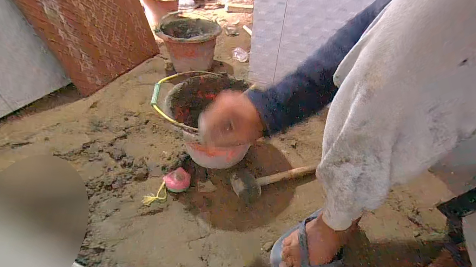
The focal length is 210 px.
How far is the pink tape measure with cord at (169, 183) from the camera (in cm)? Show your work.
Edge pixels: (141, 201), (190, 174)
Real span ~ 14.8 cm
Span in the image = sqrt((190 - 141)**2 + (201 - 174)**2) = 56 px
Depth = focal length * real span / span in the image = 210 * 14.8 / 56 = 55.5 cm
